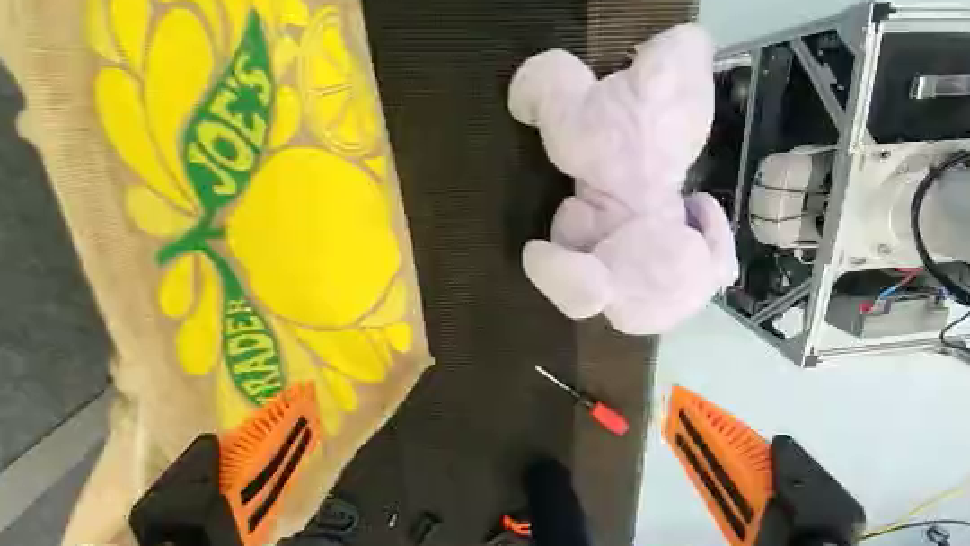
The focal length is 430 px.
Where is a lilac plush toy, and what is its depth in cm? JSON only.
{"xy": [640, 254], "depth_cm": 38.3}
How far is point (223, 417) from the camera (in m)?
0.299
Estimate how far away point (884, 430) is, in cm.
151.1
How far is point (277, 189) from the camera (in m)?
0.353
